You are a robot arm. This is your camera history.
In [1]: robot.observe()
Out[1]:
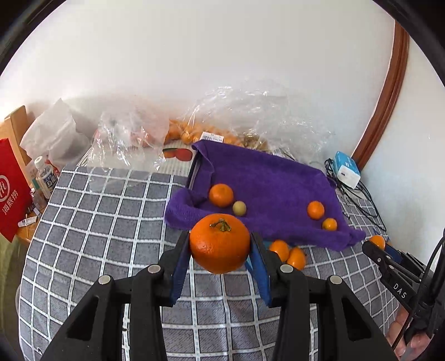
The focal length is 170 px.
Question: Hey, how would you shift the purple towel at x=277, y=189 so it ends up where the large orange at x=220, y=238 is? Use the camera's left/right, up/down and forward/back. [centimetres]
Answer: left: 12.5, down: 3.6 and back: 26.2

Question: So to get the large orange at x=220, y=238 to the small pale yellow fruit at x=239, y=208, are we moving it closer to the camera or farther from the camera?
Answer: farther

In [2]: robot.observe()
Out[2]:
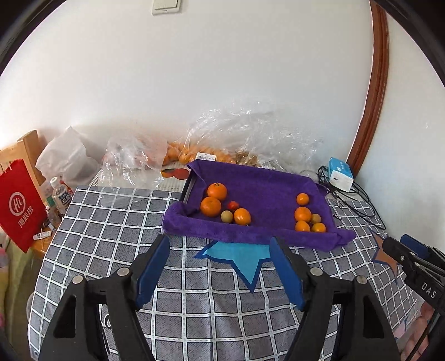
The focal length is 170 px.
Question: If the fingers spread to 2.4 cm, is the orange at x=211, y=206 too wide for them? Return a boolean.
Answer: true

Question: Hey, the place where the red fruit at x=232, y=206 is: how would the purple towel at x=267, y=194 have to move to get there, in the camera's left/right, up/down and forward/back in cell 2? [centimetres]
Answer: left: 9.3, down: 2.5 and back: 7.1

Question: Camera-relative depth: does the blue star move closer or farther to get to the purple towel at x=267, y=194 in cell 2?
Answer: farther

